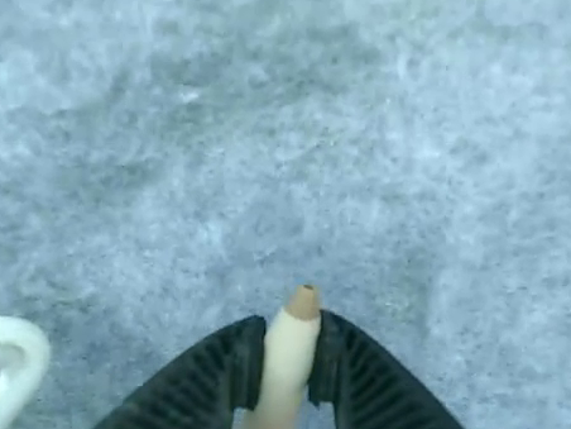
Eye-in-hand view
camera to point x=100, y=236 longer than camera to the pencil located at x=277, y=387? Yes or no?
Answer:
yes
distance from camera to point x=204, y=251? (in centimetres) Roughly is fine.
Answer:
16
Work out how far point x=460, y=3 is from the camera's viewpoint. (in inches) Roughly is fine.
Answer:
5
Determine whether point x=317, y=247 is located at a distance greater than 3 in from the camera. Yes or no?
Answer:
yes
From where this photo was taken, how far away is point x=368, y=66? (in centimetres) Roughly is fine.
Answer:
14
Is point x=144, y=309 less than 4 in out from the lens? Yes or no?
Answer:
no
